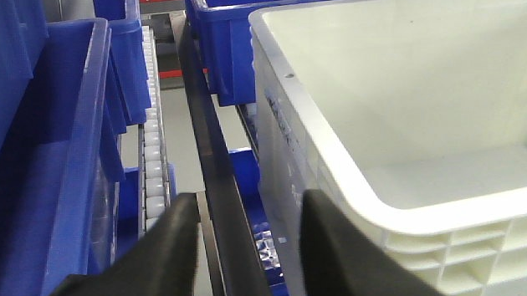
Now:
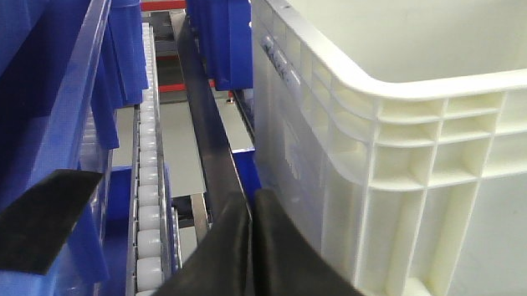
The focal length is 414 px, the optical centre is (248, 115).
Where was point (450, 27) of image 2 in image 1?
[456, 55]
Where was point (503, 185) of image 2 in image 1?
[507, 284]
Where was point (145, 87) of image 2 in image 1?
[149, 105]
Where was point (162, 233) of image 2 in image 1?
hidden
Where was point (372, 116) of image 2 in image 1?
[379, 243]
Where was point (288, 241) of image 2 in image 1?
on the gripper
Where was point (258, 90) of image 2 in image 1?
[262, 133]
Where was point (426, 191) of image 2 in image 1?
out of view
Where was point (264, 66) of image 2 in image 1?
[268, 116]
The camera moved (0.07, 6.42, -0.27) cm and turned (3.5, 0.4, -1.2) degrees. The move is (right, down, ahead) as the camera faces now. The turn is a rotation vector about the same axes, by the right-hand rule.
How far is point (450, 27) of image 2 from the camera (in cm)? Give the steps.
Same point in image 1: (456, 55)
Lens distortion: small
Without the rotation = (456, 55) rotated by (-3.5, -0.4, 1.2) degrees = (452, 85)
Disparity in y = 85 - 27 = 58 px
Pixels from centre = 85 - 115 = -30 px
Depth = (focal length · move down - pixels from centre · move ahead) / disparity = (414 · 6.42 - (-30) · (-0.27)) / 58 = (2657.88 - 8.1) / 58 = 2649.78 / 58 = 45.7 cm
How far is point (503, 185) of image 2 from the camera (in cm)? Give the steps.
Same point in image 1: (507, 284)
Lens distortion: small
Without the rotation = (507, 284) rotated by (-3.5, -0.4, 1.2) degrees = (506, 319)
Disparity in y = 319 - 185 = 134 px
Pixels from centre = 319 - 115 = 204 px
Depth = (focal length · move down - pixels from centre · move ahead) / disparity = (414 · 6.42 - 204 · (-0.27)) / 134 = (2657.88 - (-55.08)) / 134 = 2712.96 / 134 = 20.2 cm
